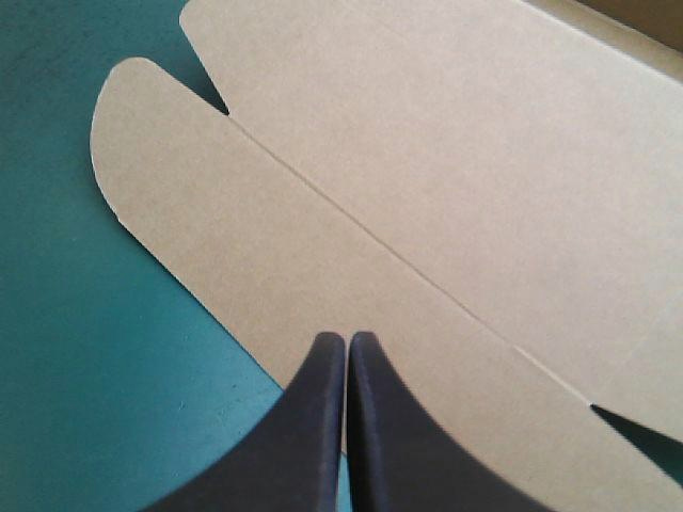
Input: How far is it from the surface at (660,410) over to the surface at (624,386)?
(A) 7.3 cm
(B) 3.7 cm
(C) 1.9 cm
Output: (C)
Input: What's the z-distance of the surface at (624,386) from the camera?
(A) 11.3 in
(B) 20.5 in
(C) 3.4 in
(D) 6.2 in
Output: (A)
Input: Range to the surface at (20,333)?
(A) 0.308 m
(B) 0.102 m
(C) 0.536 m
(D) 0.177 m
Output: (A)
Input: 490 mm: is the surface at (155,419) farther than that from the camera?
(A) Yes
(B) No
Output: (B)
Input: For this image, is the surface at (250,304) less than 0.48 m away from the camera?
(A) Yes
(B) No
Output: (A)
